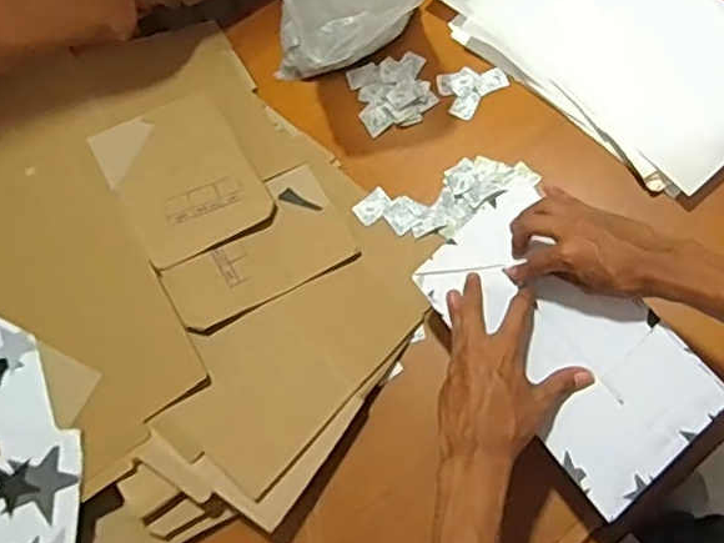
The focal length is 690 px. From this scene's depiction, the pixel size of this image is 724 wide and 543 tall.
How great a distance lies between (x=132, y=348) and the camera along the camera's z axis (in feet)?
2.483

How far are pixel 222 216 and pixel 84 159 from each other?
0.165 meters

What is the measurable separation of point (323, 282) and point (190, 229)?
0.149m

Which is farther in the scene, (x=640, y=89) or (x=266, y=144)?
(x=266, y=144)

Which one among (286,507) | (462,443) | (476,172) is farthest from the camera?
(476,172)

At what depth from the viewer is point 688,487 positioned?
128.5 cm

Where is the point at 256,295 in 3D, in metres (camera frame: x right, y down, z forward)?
(-0.101, 0.019, 0.774)

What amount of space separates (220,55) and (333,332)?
394mm

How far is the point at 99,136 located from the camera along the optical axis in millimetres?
831

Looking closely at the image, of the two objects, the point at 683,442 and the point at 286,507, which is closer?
the point at 683,442

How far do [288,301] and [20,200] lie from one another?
11.90 inches

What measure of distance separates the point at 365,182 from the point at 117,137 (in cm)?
27.1

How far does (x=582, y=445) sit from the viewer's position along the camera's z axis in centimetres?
59.6

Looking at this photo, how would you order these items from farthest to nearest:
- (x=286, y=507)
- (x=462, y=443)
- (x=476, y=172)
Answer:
(x=476, y=172) > (x=286, y=507) > (x=462, y=443)

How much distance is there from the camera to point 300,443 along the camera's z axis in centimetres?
72.8

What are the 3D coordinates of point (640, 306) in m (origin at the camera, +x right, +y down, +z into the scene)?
(0.247, 0.032, 0.590)

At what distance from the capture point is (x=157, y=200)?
0.797m

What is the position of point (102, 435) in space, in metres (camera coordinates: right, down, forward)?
(-0.228, 0.143, 0.747)

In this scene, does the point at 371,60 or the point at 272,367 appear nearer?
the point at 272,367

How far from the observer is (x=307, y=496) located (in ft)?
2.376

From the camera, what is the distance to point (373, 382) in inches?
29.52

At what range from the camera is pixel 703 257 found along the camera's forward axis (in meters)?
0.520

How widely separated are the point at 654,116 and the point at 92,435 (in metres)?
0.661
